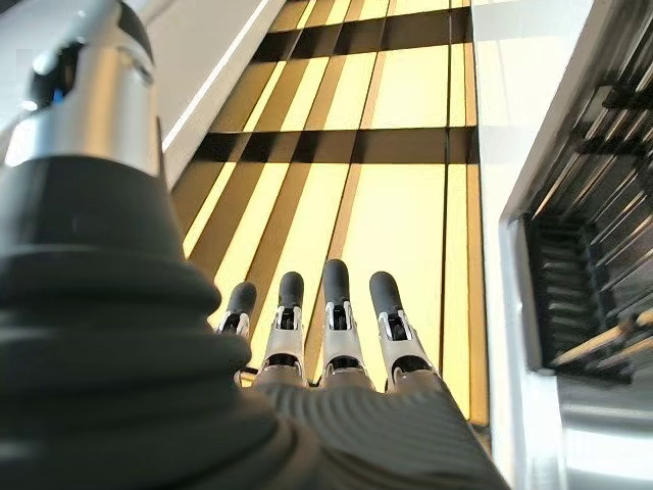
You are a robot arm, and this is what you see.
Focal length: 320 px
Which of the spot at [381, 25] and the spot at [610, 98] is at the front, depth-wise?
The spot at [610, 98].

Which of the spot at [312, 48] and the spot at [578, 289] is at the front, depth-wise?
The spot at [578, 289].

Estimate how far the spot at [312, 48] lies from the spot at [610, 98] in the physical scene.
About 1058mm.

